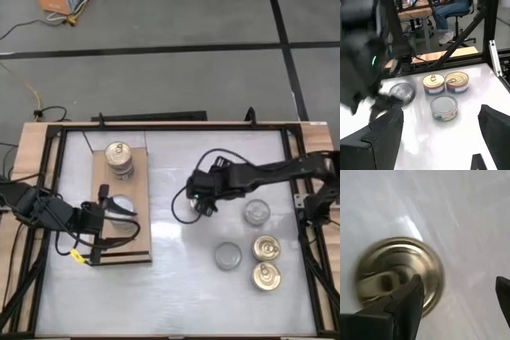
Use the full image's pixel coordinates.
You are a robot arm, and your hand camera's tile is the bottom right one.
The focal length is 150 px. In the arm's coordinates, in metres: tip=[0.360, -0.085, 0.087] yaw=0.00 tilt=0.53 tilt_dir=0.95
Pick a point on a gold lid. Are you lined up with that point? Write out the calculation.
Gold lid: at (431, 272)
Going straight down, the gripper lands at: (431, 274)
Error right in the image ≈ -0.001 m
Error up in the image ≈ 0.003 m
Image right, in the arm's axes = (cos(yaw), sin(yaw)) = (cos(0.00), sin(0.00)) = (1.000, 0.000)
Image up, in the arm's axes = (-sin(yaw), cos(yaw)) = (0.000, 1.000)
Move = error right × image right + error up × image up = -0.001 × (1.000, 0.000) + 0.003 × (0.000, 1.000) = (-0.001, 0.003) m
New position = tip + move = (0.360, -0.085) + (-0.001, 0.003) = (0.359, -0.082) m
Length of the move = √((-0.001)² + 0.003²) = 0.003 m
Lined up (within 0.02 m)? 0.003 < 0.02, so yes
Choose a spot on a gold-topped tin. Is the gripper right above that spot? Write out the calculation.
Gold-topped tin: at (388, 276)
Going straight down, the gripper lands at: (431, 274)
Error right in the image ≈ -0.054 m
Error up in the image ≈ -0.002 m
Image right, in the arm's axes = (cos(yaw), sin(yaw)) = (cos(0.00), sin(0.00)) = (1.000, 0.000)
Image up, in the arm's axes = (-sin(yaw), cos(yaw)) = (0.000, 1.000)
Move = error right × image right + error up × image up = -0.054 × (1.000, 0.000) + (-0.002) × (0.000, 1.000) = (-0.054, -0.002) m
New position = tip + move = (0.360, -0.085) + (-0.054, -0.002) = (0.306, -0.087) m
Length of the move = √((-0.054)² + (-0.002)²) = 0.054 m
Lined up (within 0.02 m)? 0.054 ≥ 0.02, so no
